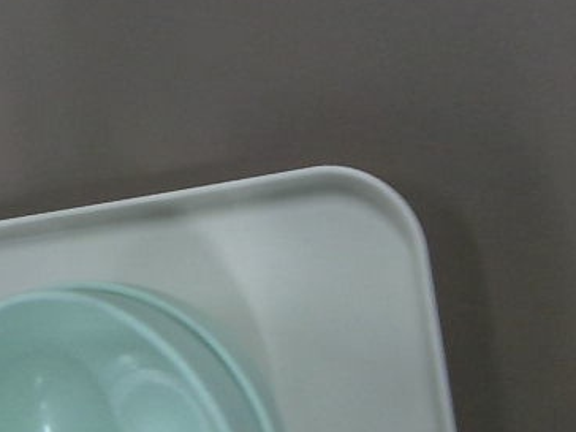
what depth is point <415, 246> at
roughly 0.265 m
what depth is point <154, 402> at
roughly 0.285 m
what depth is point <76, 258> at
roughly 0.306 m
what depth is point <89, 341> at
roughly 0.270 m
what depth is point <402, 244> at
roughly 0.270 m
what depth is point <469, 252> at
roughly 0.265 m
